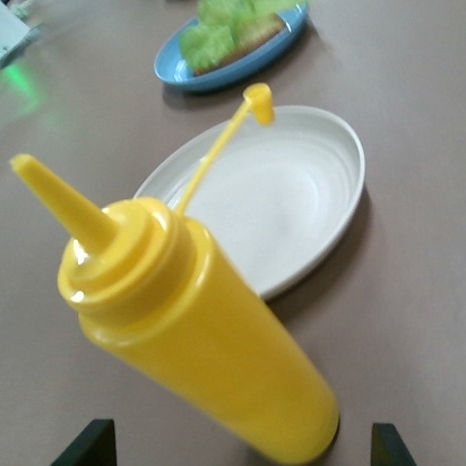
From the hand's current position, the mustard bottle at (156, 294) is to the left.
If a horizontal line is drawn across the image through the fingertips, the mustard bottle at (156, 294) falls above it.
